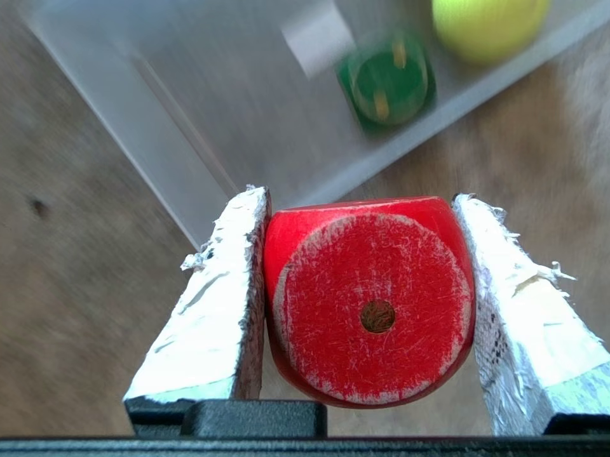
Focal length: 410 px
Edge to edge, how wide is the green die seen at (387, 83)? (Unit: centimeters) Roughly 5.3 centimeters
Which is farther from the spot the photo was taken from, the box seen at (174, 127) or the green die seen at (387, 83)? The box
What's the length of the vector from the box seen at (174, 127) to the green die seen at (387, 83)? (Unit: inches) Roughly 6.5 inches
